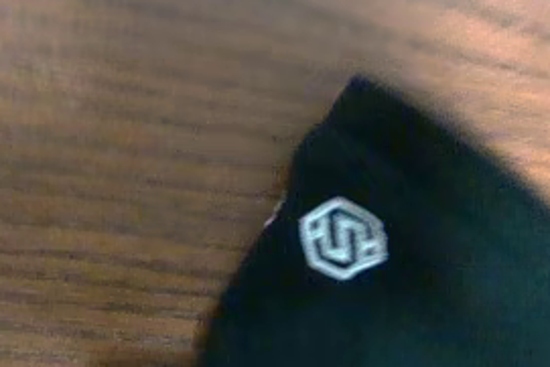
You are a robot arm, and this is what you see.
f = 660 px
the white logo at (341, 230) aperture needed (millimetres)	20
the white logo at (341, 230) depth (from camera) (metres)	0.154
